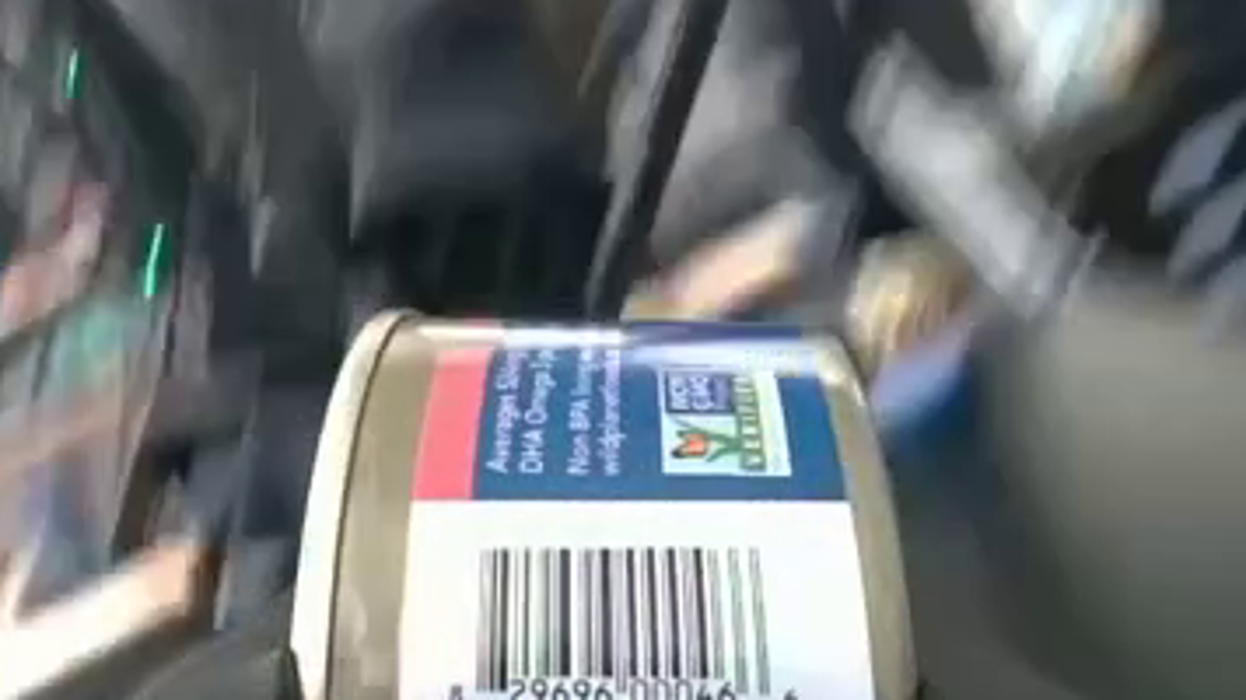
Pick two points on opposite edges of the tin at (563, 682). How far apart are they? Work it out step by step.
Actual span ≈ 4.5 cm
Endpoints: (302, 682), (911, 682)
Span in pixels = 911 - 302 = 609 px
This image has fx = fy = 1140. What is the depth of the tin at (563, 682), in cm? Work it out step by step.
Distance from the camera = focal length × actual span / span in pixels = 1140 × 4.5 / 609 = 8.4 cm
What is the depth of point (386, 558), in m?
0.087
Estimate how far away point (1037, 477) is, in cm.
42.0
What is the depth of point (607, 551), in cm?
8.7
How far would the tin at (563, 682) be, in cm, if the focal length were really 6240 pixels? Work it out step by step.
Distance from the camera = focal length × actual span / span in pixels = 6240 × 4.5 / 609 = 46.1 cm
